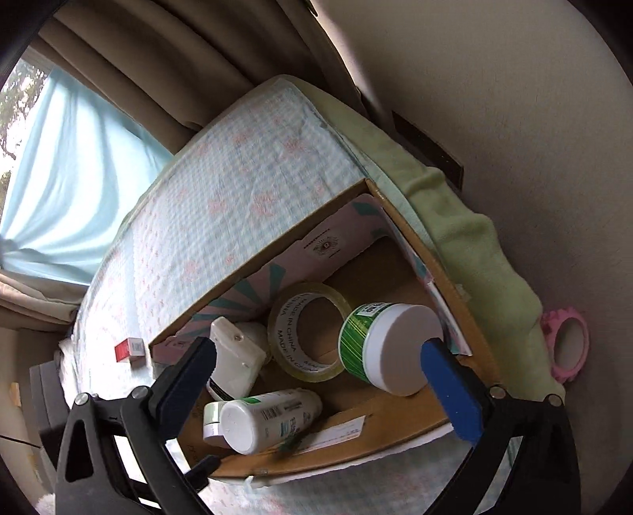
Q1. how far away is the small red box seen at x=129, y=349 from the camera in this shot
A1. 0.380 m

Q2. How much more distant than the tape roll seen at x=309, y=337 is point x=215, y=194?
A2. 0.135 m

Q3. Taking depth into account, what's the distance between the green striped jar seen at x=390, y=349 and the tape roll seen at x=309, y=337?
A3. 0.128 m

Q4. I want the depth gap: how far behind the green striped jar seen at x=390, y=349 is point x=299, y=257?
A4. 0.058 m

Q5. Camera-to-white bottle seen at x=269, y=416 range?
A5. 0.164 m

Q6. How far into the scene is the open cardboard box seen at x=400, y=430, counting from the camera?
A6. 0.125 m

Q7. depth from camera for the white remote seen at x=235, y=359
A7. 0.194 m

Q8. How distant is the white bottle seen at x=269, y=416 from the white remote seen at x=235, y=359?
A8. 0.059 m

